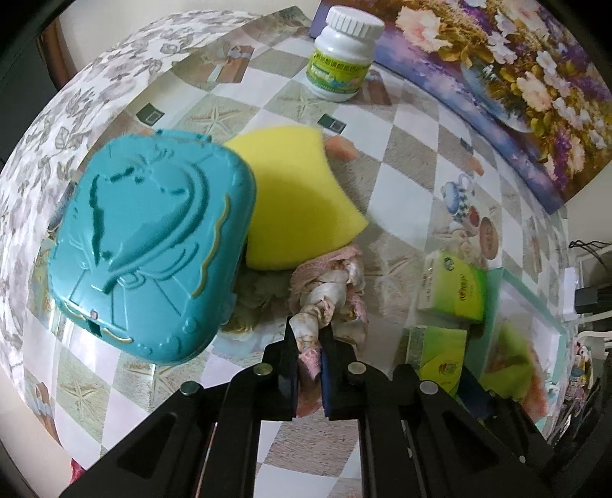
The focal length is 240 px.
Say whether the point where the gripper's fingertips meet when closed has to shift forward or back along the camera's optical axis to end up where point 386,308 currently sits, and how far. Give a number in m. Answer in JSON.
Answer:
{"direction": "forward", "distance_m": 0.036}

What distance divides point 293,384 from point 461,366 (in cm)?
13.5

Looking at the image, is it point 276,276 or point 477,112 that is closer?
point 276,276

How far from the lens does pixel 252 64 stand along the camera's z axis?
0.652ft

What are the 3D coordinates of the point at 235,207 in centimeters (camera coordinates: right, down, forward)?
(-2.2, -1.8, 7.1)

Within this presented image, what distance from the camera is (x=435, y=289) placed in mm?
154

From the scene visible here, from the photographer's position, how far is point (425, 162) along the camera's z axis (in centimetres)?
21.1

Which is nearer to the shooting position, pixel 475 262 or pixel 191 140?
pixel 191 140

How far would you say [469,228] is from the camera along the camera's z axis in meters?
0.204

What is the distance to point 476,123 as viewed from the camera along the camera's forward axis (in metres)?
0.260

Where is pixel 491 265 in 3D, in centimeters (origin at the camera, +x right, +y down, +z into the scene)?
(20.9, 0.3, 20.2)

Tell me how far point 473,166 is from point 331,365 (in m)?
0.312

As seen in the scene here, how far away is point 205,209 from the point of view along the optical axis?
0.067 meters

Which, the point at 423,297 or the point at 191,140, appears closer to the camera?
the point at 191,140

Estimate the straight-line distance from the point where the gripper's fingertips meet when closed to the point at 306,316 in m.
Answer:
0.032

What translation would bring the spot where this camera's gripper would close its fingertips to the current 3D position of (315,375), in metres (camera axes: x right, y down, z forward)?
(0.005, 0.013, -0.040)

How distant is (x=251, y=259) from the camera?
0.126 m

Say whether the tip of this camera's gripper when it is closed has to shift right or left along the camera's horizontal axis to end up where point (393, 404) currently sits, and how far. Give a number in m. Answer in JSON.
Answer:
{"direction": "right", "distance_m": 0.026}

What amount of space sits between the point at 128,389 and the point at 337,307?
159 millimetres

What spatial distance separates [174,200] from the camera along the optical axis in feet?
0.206

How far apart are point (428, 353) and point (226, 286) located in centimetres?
13.0

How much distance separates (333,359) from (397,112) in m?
0.278

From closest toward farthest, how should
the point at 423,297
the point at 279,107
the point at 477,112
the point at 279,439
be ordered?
the point at 279,439, the point at 423,297, the point at 279,107, the point at 477,112

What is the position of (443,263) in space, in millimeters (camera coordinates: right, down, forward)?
(107, 0, 159)

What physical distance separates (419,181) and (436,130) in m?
0.112

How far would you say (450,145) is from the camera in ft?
0.757

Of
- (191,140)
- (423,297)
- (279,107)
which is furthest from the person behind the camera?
(279,107)
